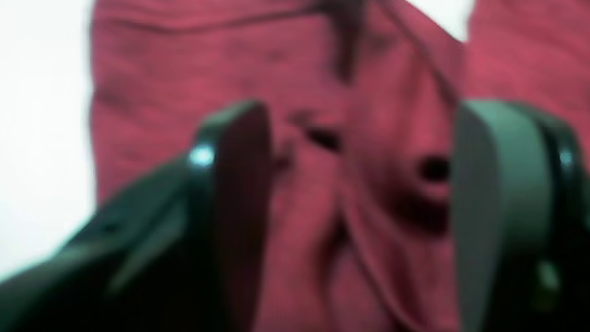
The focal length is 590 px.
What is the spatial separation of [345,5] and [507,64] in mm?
57

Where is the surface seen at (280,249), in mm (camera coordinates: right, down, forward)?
(-3, 23, 165)

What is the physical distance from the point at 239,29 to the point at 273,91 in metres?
0.027

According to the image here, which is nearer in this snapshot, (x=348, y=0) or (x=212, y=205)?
(x=212, y=205)

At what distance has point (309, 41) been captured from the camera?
0.198 metres

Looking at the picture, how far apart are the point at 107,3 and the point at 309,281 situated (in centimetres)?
11.7

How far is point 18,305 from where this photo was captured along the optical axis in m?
0.067

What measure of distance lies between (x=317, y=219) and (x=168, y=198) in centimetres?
8.1

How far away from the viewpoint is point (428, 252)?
6.02 inches

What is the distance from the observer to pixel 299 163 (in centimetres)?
17.6

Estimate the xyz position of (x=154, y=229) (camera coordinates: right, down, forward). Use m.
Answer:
(-0.019, 0.009, 0.085)

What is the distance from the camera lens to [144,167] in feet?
0.591

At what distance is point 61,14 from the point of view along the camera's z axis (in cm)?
21.0

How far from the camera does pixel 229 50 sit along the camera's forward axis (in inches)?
7.86

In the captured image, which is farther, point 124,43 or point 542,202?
point 124,43

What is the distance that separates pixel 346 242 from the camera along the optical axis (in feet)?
0.543

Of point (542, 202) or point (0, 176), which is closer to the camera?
point (542, 202)

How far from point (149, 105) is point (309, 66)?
0.170ft

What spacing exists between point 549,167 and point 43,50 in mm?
173

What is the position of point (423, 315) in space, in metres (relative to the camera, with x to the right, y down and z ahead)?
(0.033, 0.038, 0.146)

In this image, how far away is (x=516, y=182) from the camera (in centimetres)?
8.2
